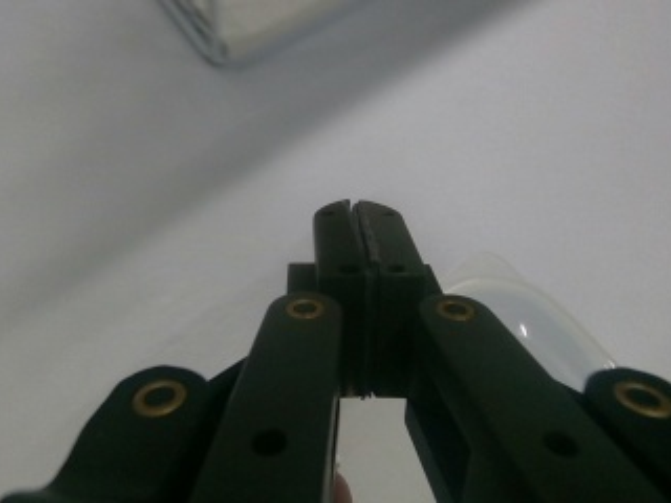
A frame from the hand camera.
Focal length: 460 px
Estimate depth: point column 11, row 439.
14.6 cm.
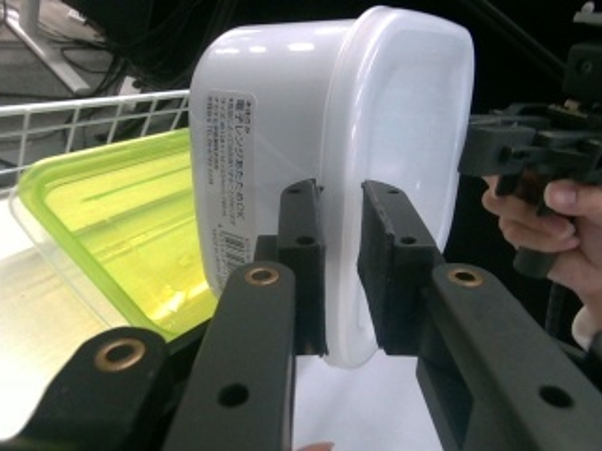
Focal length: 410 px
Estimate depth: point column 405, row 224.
8.9 cm.
